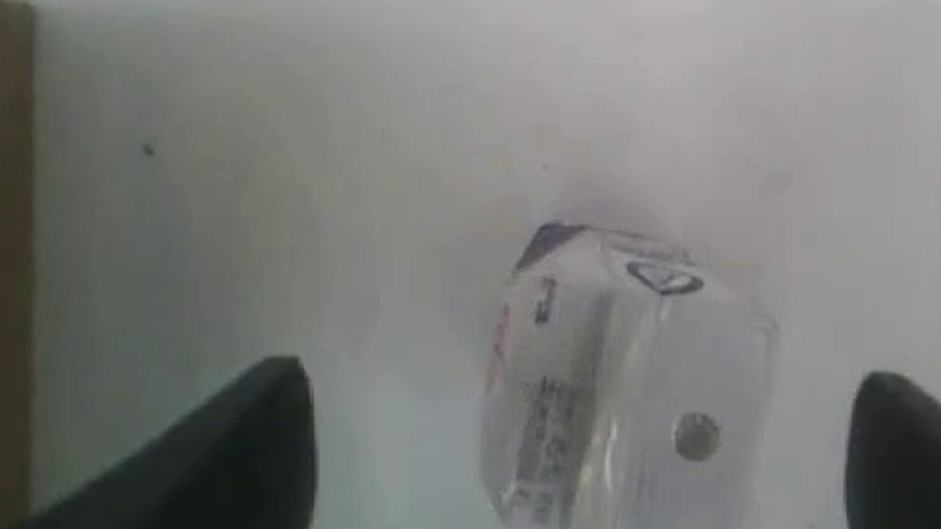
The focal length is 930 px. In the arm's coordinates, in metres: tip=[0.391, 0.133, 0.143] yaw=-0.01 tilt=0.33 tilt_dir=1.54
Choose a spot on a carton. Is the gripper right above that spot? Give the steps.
Carton: at (628, 397)
Going straight down, the gripper lands at: (580, 397)
Gap right in the picture ≈ 0.008 m
Gap up in the picture ≈ 0.000 m
Picture right, in the arm's axes = (cos(yaw), sin(yaw)) = (cos(-0.01), sin(-0.01)) = (1.000, -0.010)
Picture up, in the arm's axes = (-sin(yaw), cos(yaw)) = (0.010, 1.000)
Move = gap right * picture right + gap up * picture up = 0.008 * (1.000, -0.010) + 0.000 * (0.010, 1.000) = (0.008, 0.000) m
Goal = tip + move = (0.391, 0.133) + (0.008, 0.000) = (0.399, 0.133) m
Length of the move = sqrt(0.008^2 + 0.000^2) = 0.008 m
Lined up (within 0.02 m)? 0.008 < 0.02, so yes
